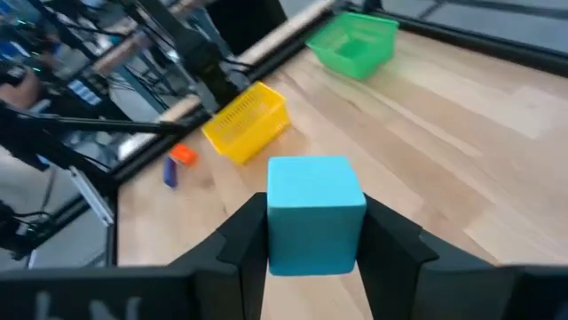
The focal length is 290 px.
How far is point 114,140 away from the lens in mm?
2397

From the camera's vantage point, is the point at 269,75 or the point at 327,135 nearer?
the point at 327,135

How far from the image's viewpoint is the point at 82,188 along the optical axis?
0.628 meters

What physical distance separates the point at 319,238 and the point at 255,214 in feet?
0.074

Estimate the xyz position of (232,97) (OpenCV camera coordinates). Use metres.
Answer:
(-0.118, -0.143, 0.676)

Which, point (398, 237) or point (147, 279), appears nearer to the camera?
point (147, 279)

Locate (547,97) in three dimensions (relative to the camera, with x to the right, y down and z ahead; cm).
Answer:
(33.2, -7.6, 35.8)

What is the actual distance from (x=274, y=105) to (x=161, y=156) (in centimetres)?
32.3

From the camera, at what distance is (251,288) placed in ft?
0.248

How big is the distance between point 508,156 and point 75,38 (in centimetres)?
218.8

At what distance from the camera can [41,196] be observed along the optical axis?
2.977 metres

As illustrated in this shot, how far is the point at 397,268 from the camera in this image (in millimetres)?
67

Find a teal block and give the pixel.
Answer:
(315, 213)

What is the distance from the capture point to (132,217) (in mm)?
592

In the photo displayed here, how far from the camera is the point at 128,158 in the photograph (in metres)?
0.720

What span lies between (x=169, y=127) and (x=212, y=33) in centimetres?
164.1

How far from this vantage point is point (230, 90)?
0.673 m

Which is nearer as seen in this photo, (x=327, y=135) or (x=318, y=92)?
(x=327, y=135)
